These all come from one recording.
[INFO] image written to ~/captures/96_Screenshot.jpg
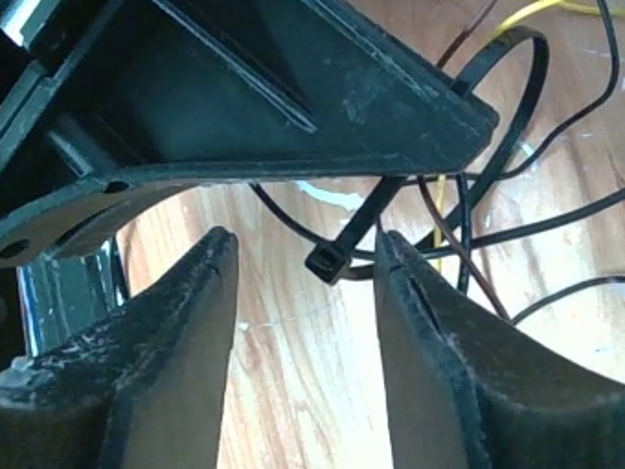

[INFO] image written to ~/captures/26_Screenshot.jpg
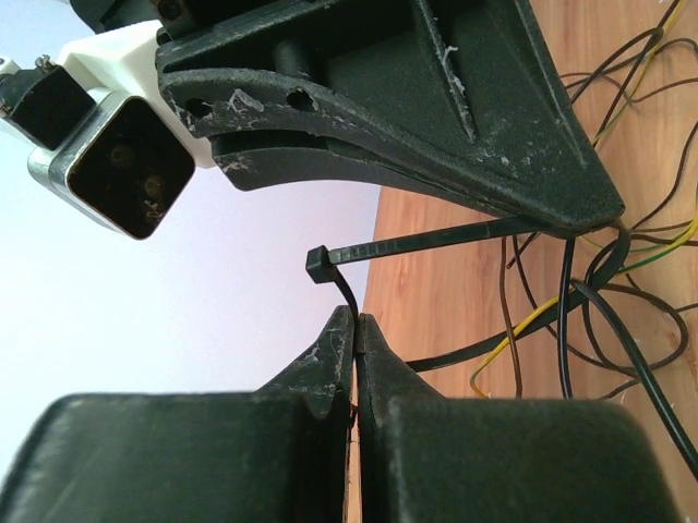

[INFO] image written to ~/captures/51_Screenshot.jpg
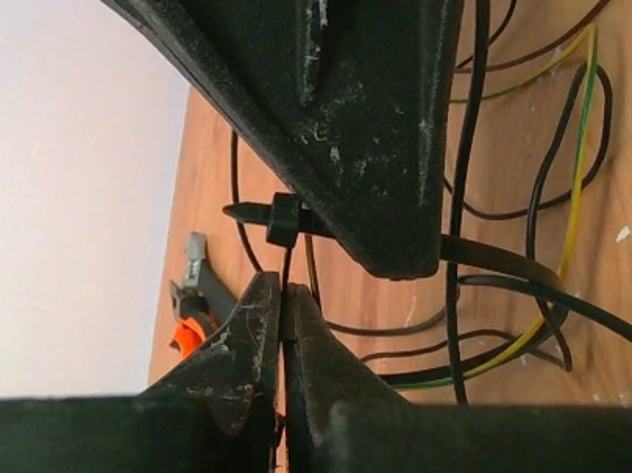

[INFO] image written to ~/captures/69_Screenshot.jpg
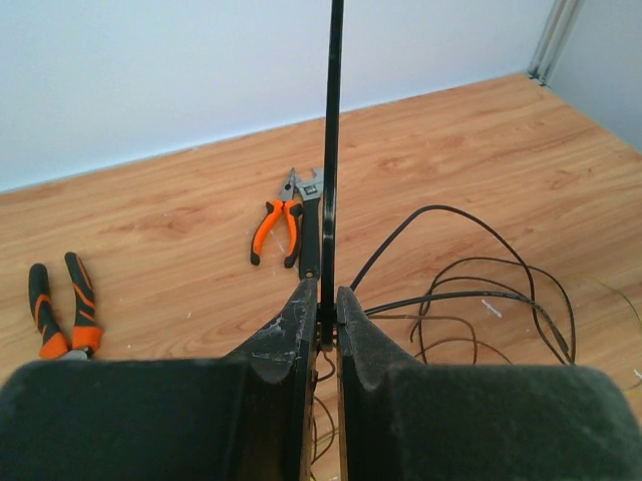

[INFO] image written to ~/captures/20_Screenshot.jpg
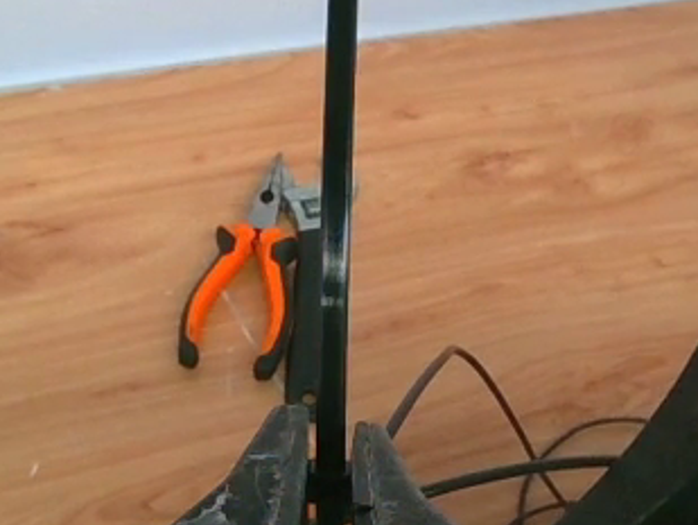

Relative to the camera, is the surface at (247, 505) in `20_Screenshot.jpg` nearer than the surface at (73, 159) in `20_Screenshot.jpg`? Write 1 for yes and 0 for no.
1
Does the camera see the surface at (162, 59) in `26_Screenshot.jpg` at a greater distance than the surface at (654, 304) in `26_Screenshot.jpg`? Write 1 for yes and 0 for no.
0
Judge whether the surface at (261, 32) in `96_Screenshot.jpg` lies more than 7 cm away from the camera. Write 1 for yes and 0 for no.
1
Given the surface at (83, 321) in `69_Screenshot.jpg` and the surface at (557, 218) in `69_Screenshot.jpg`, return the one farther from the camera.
The surface at (557, 218) in `69_Screenshot.jpg` is more distant.
